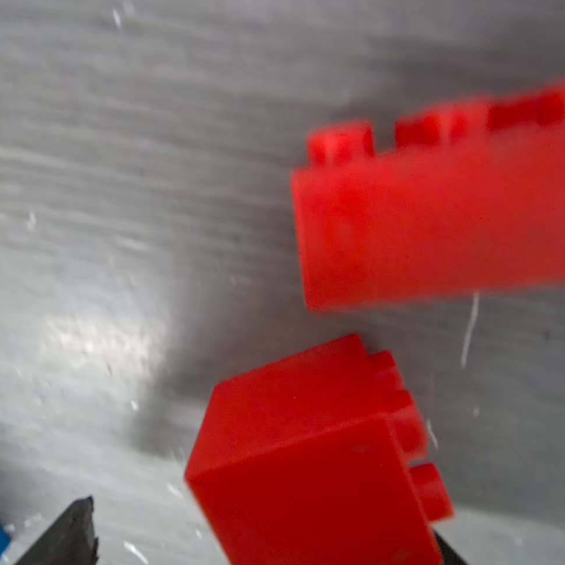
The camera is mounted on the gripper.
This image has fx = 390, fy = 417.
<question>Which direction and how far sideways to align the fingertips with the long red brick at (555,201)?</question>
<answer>Right 4.0 cm</answer>
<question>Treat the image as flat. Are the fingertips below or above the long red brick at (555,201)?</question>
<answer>Below</answer>
